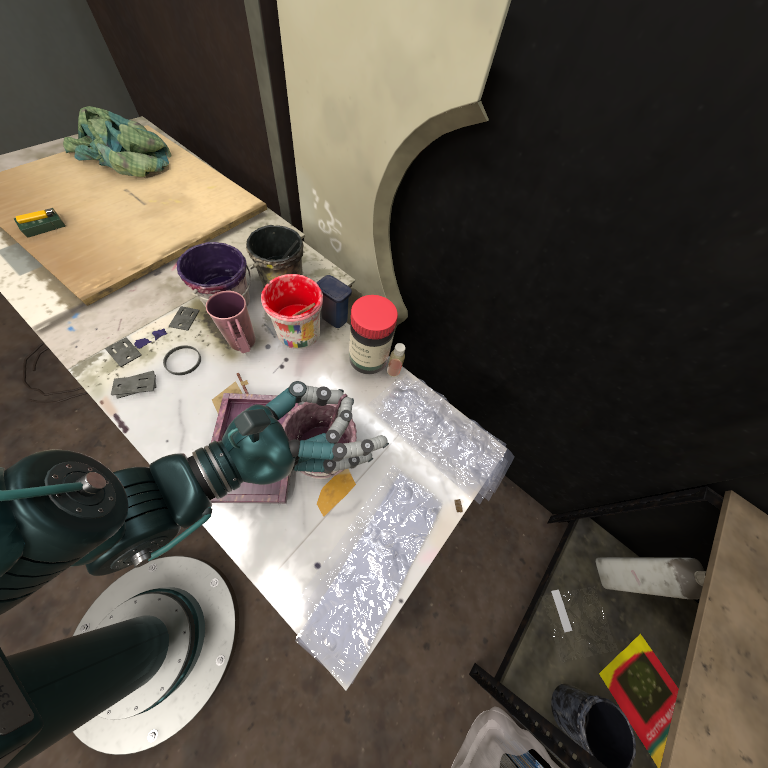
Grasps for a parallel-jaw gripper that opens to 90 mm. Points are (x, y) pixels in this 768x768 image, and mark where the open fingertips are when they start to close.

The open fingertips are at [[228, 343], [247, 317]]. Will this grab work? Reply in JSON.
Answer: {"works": false, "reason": "finger_hits_object"}

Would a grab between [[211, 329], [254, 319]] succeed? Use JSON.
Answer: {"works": true}

